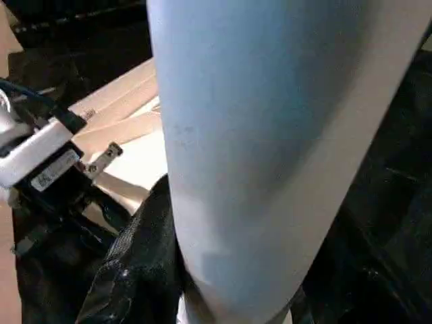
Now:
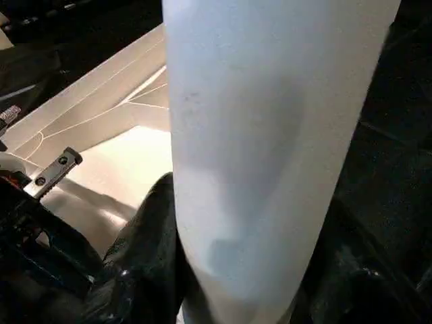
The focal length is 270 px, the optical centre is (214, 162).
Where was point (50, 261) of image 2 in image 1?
[95, 231]
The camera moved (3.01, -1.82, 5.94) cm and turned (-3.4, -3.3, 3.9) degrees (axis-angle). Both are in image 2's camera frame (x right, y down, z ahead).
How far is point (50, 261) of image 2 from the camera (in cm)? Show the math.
Match in image 1: (95, 231)
Lens distortion: small
Corrected for the turn = (95, 231) rotated by (3.4, 3.3, -3.9) degrees = (119, 220)
Shift in x = 119 − 50 = 69 px
Pixels from centre = 119 − 214 = -95 px
Depth = (focal length × move right − pixels from centre × move ahead) ÷ shift = (270 × 3.01 − (-95) × 5.94) ÷ 69 = (812.7 − (-564.3)) ÷ 69 = 1377 ÷ 69 = 20.0 cm
